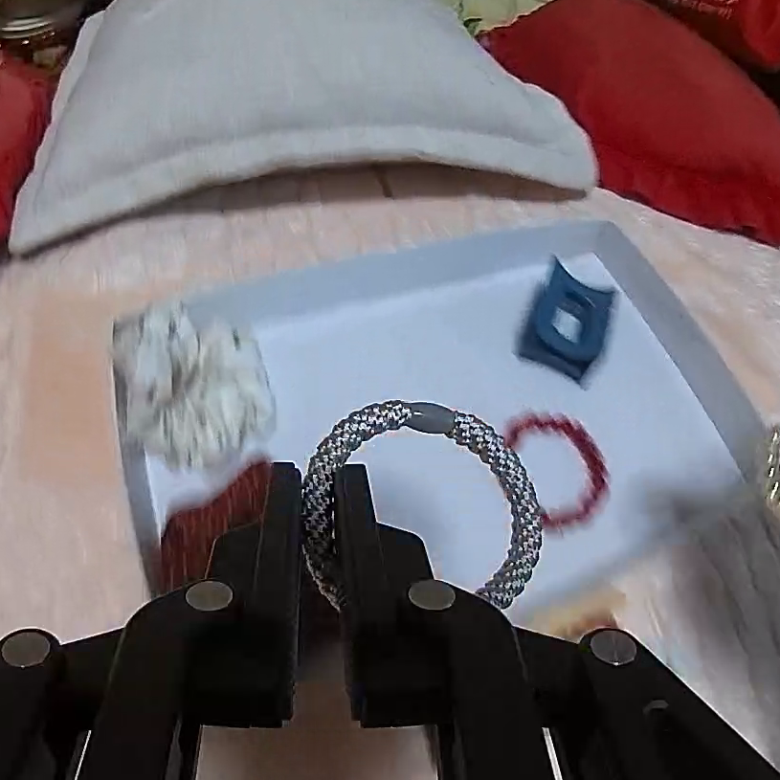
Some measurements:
Does the dark red scrunchie at (213, 513) come before or after the image centre in a left-to-right scan? Answer: before
Within the frame, could more equal-width items be lined up side by side to the left of the dark red scrunchie at (213, 513) than to its right? Answer: no
Does the cream scrunchie at (189, 379) come before or after the image centre in a left-to-right scan? Answer: before
